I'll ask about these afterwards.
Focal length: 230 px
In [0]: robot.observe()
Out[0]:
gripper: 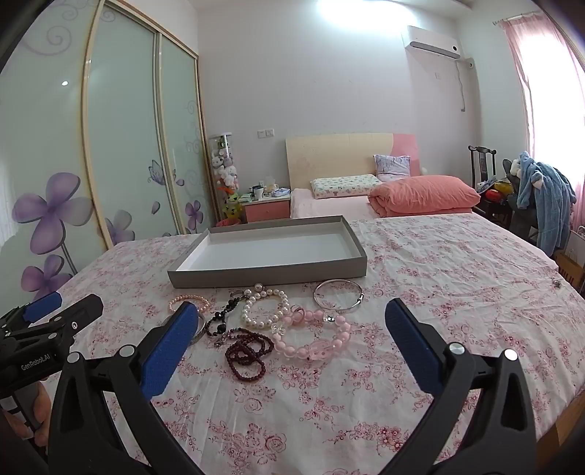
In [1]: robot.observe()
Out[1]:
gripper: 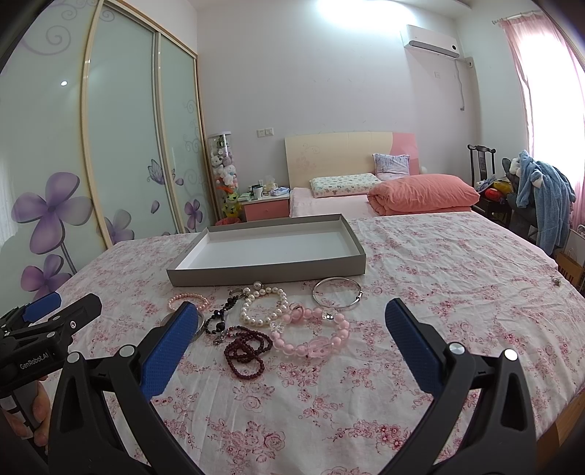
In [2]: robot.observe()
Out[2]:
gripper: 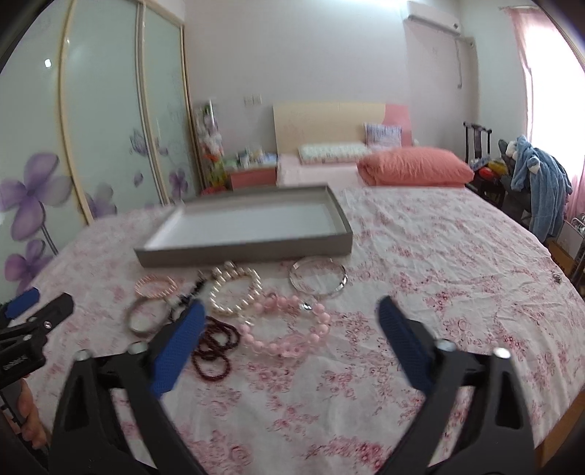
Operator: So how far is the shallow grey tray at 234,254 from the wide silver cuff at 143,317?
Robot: around 0.148 meters
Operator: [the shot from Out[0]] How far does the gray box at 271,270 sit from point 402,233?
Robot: around 0.312 meters
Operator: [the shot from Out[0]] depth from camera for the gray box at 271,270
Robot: around 0.327 meters
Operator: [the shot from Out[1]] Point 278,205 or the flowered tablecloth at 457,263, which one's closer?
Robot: the flowered tablecloth at 457,263
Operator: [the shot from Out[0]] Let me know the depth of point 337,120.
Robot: around 2.153 meters
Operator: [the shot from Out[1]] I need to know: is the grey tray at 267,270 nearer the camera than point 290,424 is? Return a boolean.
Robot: false
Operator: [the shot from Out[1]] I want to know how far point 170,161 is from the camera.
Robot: around 1.551 meters
